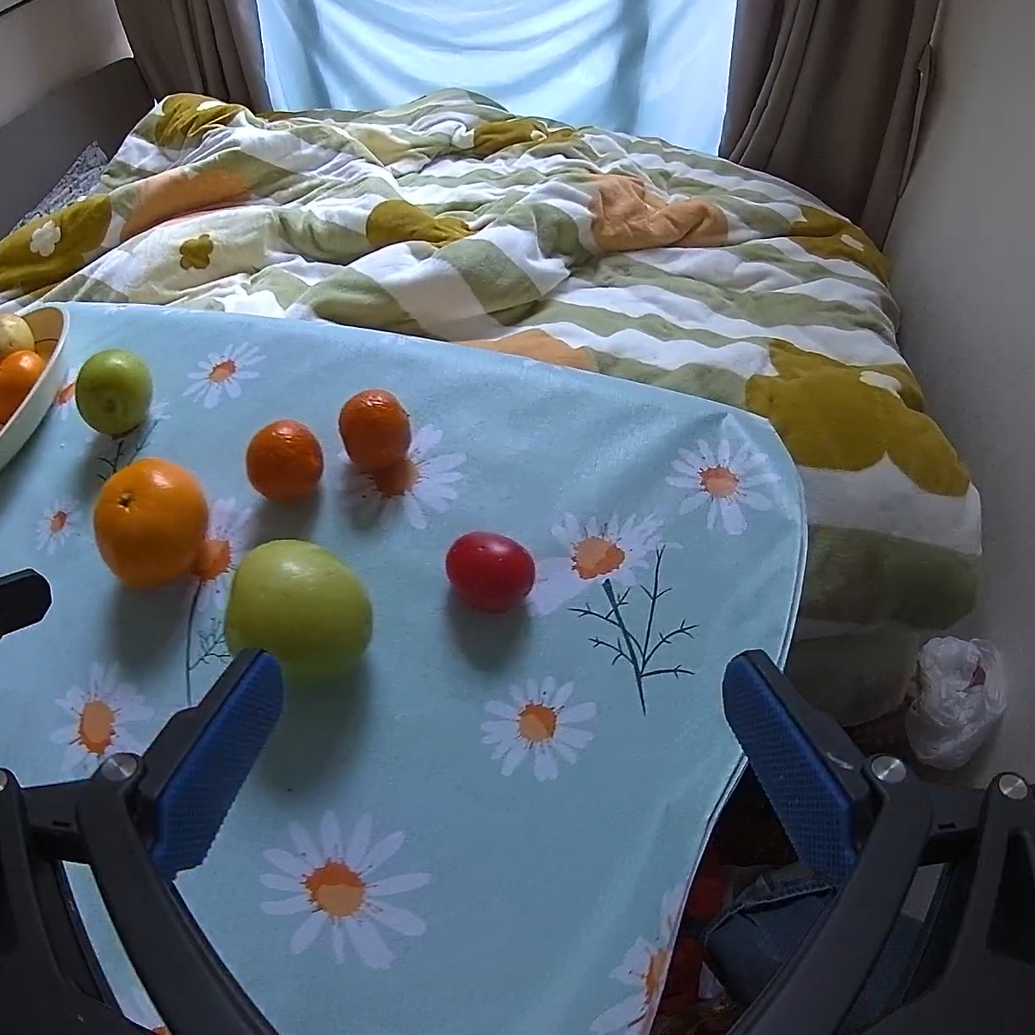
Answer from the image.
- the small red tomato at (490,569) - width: 0.034 m
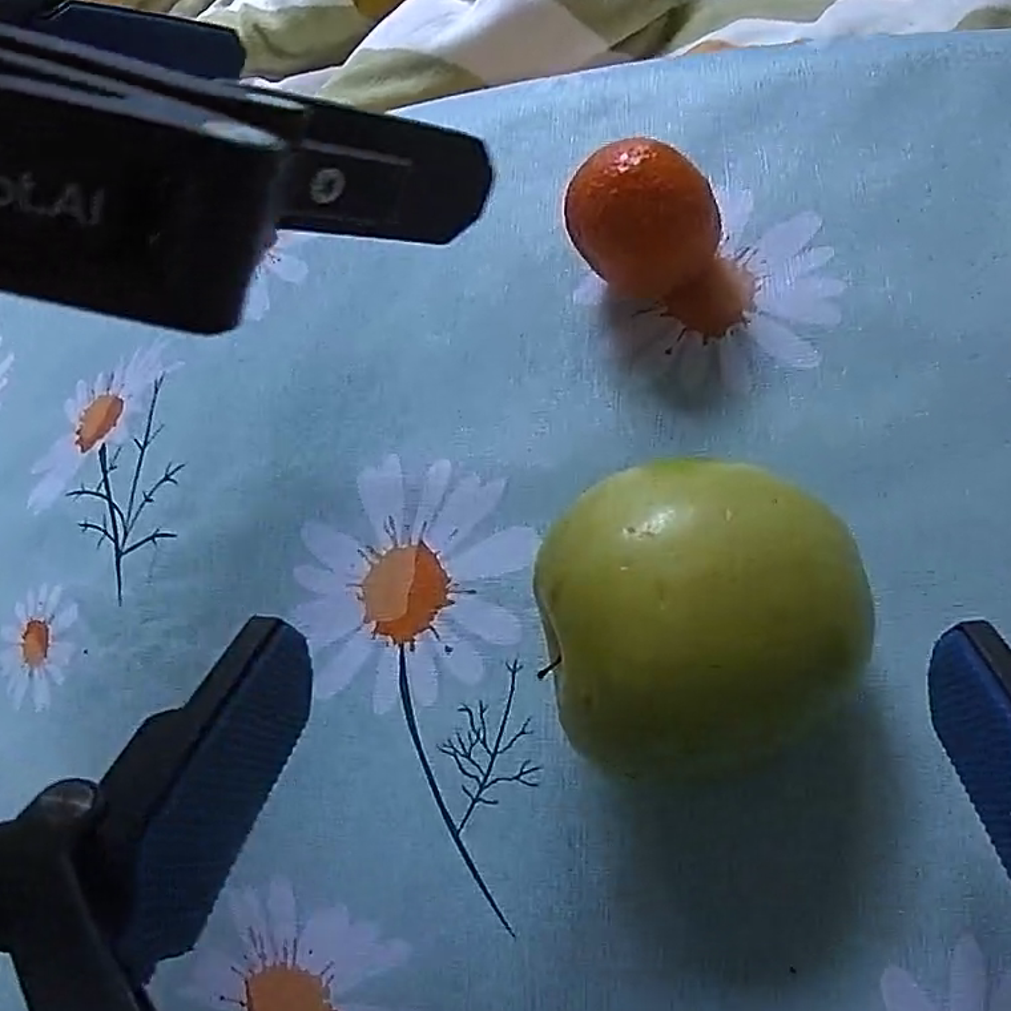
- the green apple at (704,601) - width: 0.049 m
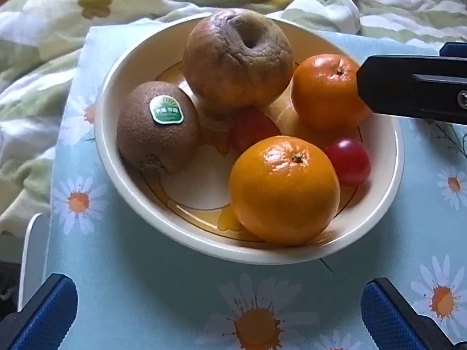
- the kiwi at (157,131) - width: 0.047 m
